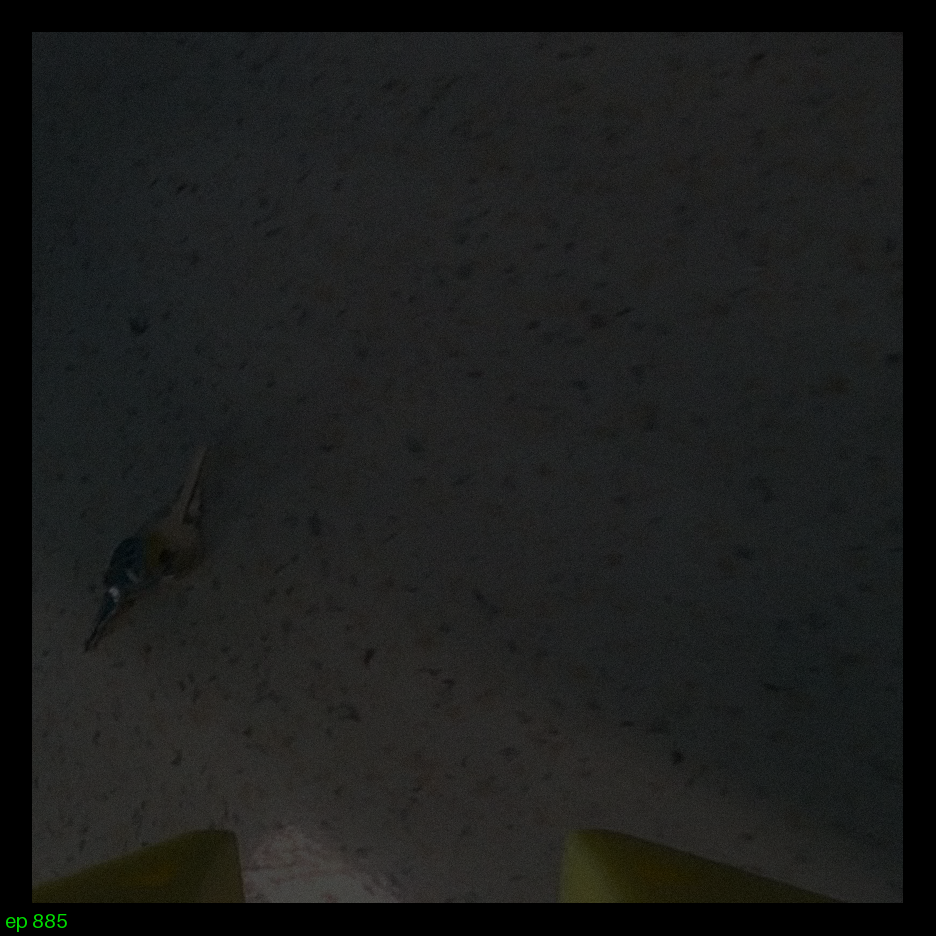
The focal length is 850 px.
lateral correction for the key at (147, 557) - Left
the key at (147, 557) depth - 19.1 cm
